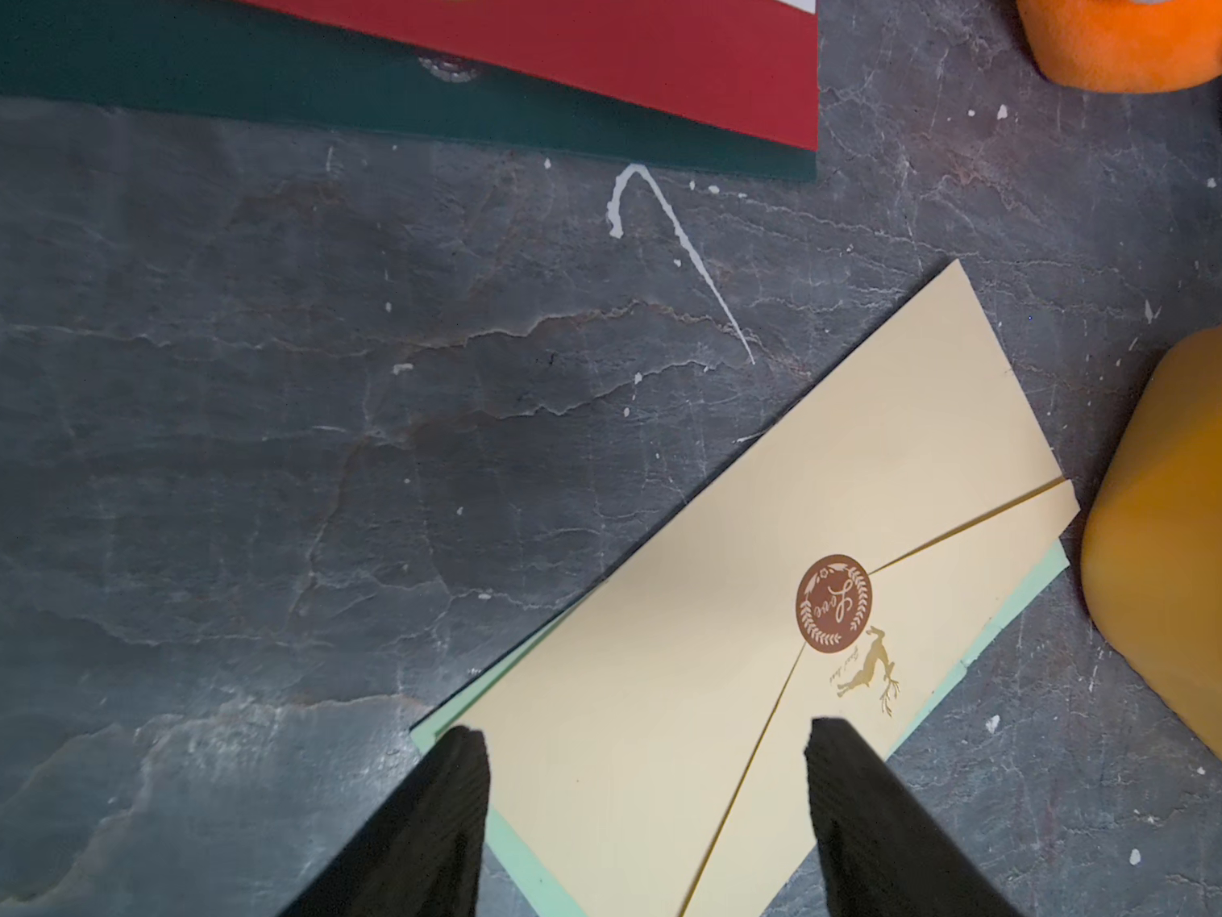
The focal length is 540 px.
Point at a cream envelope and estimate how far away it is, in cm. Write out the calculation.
Location: (754, 595)
Edge pixels: (517, 887), (1043, 435)
Size in pixels = √((1043 - 517)² + (887 - 435)²) = 694 px
Physical size ≈ 23.2 cm
Depth = focal length × physical size / size in pixels = 540 × 23.2 / 694 = 18.1 cm
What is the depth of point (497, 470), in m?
0.145
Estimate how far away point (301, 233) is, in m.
0.129
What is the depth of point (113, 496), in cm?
11.8
